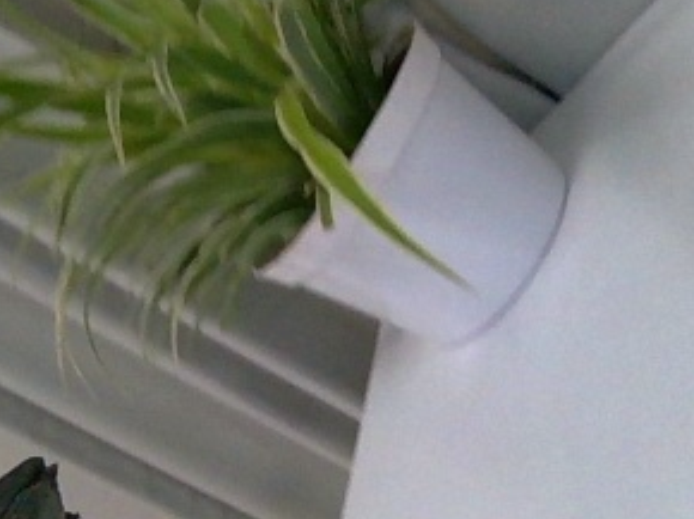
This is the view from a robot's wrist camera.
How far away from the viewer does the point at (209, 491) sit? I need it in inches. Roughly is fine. 37
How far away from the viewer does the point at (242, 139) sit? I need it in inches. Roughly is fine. 20
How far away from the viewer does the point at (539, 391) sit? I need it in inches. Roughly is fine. 19
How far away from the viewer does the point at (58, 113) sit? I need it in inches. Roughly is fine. 21
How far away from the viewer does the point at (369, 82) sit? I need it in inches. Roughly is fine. 22
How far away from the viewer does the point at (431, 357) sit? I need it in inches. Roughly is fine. 25
